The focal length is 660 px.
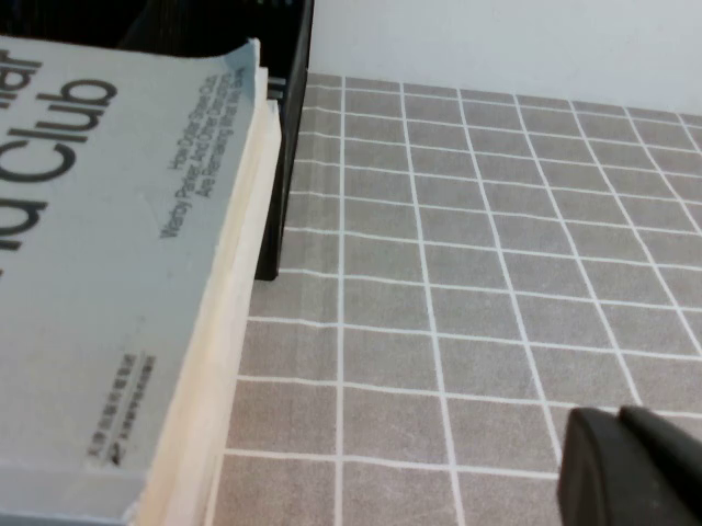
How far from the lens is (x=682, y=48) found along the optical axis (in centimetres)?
55.8

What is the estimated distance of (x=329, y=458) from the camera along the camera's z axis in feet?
0.927

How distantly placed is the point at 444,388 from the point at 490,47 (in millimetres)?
345

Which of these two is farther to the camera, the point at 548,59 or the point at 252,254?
the point at 548,59

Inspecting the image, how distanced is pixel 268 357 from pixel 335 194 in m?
0.150

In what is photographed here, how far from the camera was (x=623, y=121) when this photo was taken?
1.879ft

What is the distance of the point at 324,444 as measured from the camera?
0.288 metres

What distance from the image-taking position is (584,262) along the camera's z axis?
0.416m

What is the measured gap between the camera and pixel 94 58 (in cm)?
24.3

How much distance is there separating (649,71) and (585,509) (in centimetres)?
55.9

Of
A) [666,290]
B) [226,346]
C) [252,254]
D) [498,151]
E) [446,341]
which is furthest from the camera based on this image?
[498,151]

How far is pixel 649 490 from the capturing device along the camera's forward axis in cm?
8.8

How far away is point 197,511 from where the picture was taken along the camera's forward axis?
0.157 m

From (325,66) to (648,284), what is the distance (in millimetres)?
313

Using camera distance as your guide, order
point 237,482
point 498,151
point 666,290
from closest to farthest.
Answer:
1. point 237,482
2. point 666,290
3. point 498,151

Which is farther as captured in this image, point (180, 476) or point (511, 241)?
point (511, 241)

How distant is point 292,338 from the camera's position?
33.2cm

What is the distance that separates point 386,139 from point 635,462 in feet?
1.386

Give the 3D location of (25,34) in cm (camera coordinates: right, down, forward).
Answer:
(-19.2, -14.5, 39.8)

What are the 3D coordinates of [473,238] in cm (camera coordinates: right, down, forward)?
(7.8, -2.5, 41.8)

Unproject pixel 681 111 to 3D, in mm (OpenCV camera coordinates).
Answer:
(296, -148, 597)

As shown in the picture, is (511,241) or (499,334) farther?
(511,241)
